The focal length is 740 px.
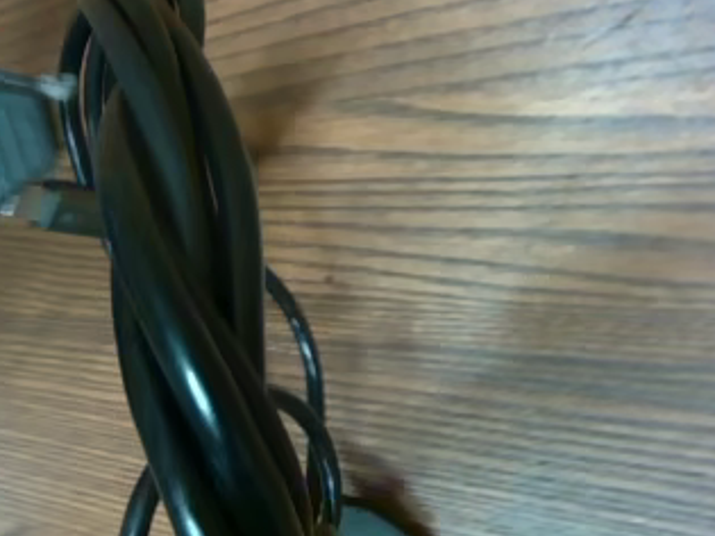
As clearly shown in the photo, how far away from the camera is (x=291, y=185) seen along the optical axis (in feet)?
0.764

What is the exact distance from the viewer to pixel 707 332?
19.5cm

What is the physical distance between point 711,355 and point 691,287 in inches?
0.71

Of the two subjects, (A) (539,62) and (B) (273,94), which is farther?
(B) (273,94)

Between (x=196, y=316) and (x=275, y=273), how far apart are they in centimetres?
16.5

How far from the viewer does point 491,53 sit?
207mm

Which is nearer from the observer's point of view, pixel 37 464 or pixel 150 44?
pixel 150 44

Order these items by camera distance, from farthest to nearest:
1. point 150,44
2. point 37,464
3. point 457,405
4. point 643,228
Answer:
1. point 37,464
2. point 457,405
3. point 643,228
4. point 150,44

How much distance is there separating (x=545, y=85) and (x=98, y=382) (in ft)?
0.614

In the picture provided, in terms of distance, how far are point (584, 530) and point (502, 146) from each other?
0.110m

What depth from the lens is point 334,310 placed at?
232mm

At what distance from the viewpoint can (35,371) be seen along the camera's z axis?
28.2 centimetres

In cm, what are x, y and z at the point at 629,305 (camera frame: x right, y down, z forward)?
(7.1, 1.0, 20.1)

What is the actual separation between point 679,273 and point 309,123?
4.42 inches

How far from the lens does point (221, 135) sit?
0.089 meters

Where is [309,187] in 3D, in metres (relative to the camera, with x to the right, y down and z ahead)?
(-0.015, -0.025, 0.231)

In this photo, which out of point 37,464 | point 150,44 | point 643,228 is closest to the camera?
point 150,44

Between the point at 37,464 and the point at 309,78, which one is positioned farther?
the point at 37,464

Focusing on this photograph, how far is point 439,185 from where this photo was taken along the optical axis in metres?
0.216

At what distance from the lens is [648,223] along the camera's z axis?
19.7 centimetres

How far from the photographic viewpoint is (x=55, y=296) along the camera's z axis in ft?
0.900

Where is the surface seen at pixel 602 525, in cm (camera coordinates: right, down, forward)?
(6.7, 7.2, 20.9)
